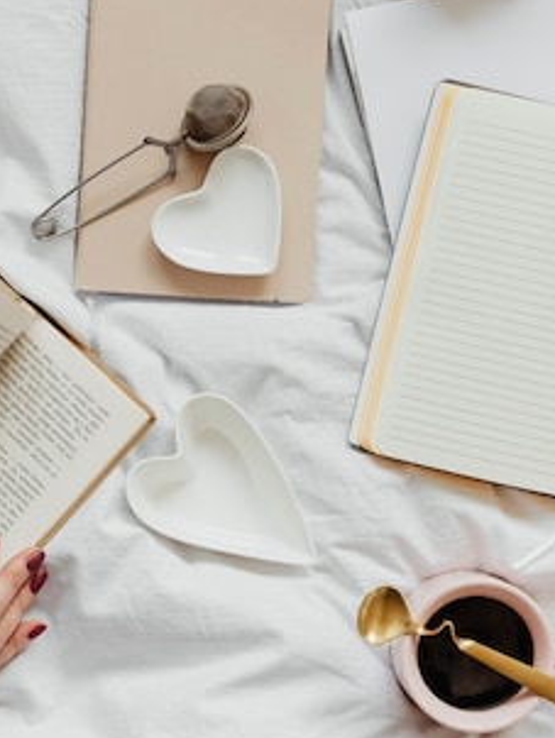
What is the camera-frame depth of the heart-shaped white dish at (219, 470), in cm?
89.5
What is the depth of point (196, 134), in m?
0.876
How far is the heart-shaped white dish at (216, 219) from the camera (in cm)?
89.5
